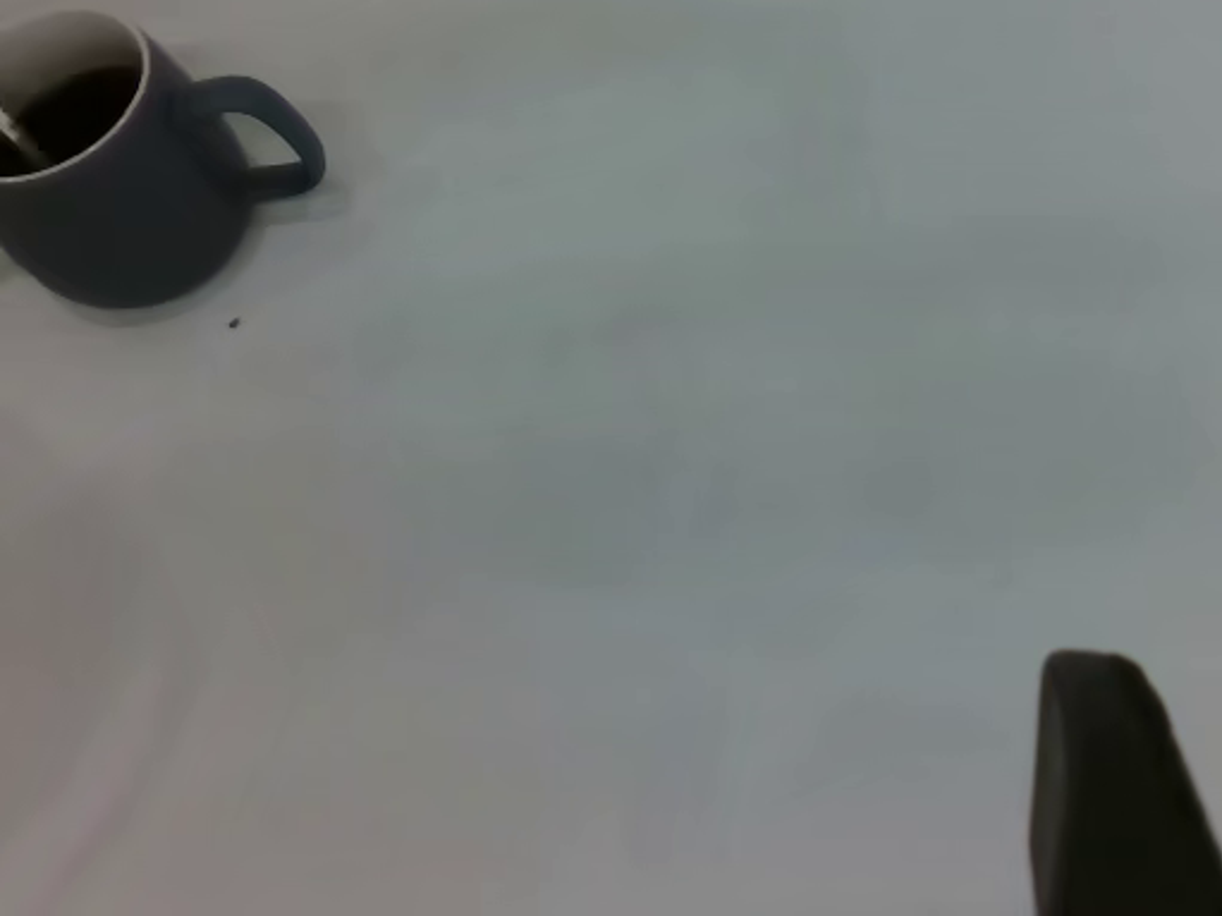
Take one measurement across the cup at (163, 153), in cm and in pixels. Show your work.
True span: about 9.8 cm
Edge pixels: (163, 49), (163, 302)
Span in the image = 302 - 49 = 253 px
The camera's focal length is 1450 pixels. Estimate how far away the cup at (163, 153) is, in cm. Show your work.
Distance from the camera = focal length * true span / span in the image = 1450 * 9.8 / 253 = 56.2 cm
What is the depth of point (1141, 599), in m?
0.481
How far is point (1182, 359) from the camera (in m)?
0.522
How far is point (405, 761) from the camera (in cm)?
47.1
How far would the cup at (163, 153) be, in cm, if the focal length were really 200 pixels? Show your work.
Distance from the camera = focal length * true span / span in the image = 200 * 9.8 / 253 = 7.7 cm
